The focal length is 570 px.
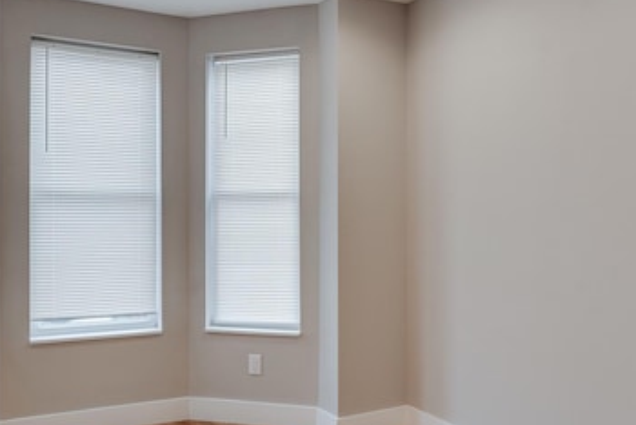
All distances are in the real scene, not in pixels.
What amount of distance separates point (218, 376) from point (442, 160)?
189 cm

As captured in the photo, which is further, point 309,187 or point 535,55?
point 309,187

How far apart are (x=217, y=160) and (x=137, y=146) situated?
505 millimetres

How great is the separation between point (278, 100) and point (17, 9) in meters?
1.59

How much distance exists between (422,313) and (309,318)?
2.18ft

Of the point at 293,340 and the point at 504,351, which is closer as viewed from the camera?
the point at 504,351

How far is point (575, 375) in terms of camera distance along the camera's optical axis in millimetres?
2547

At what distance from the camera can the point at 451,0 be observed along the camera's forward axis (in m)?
3.20

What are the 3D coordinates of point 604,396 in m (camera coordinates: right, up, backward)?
(1.16, -0.75, -2.43)

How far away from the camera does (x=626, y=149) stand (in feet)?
7.73

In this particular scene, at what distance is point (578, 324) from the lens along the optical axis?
2.54m

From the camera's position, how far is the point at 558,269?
2.63m

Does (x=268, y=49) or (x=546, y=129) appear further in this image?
(x=268, y=49)

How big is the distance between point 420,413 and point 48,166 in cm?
262

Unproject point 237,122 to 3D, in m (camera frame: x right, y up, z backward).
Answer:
(-0.52, 0.57, -3.57)

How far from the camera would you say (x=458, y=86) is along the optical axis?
10.4 feet

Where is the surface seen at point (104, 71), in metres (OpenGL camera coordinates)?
(-1.31, 0.86, -3.38)

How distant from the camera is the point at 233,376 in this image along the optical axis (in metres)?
3.53

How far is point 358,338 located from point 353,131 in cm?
120

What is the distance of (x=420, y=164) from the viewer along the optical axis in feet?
11.2

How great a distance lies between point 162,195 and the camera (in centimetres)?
350
